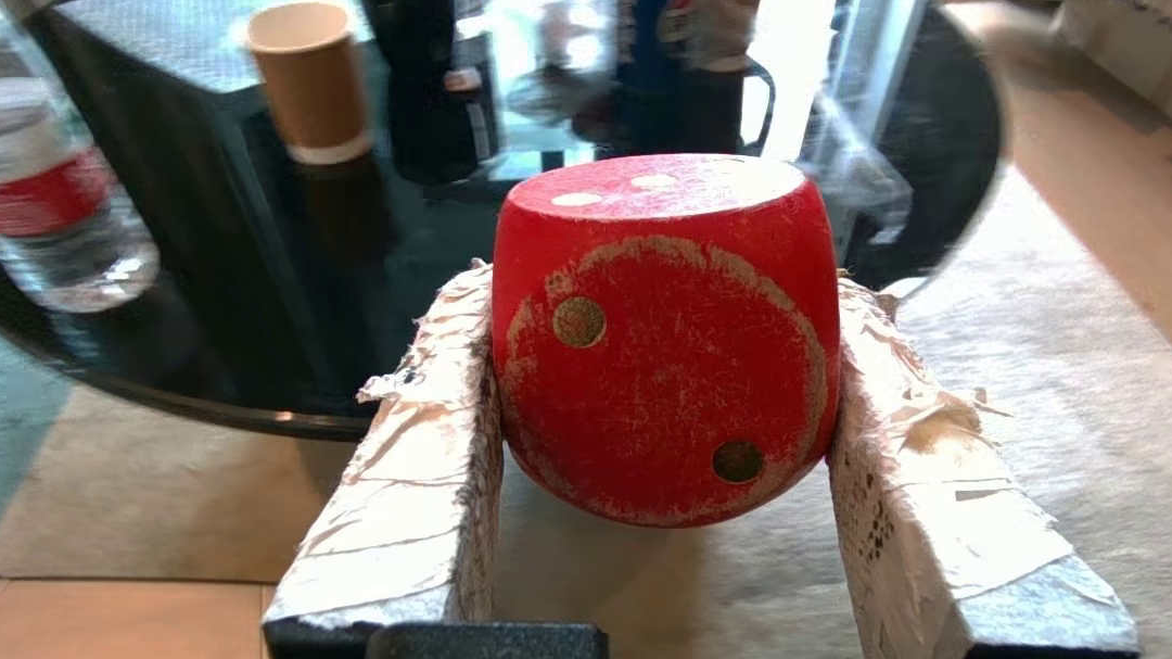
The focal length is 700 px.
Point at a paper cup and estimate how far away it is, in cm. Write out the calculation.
Location: (300, 42)
Opposite edges: (291, 3), (330, 162)
Size in the image = √((330 - 291)² + (162 - 3)²) = 164 px
Actual size ≈ 11.0 cm
Depth = focal length × actual size / size in the image = 700 × 11.0 / 164 = 47.0 cm
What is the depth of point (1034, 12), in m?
1.724
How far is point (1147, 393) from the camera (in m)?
0.921
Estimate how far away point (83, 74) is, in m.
0.595
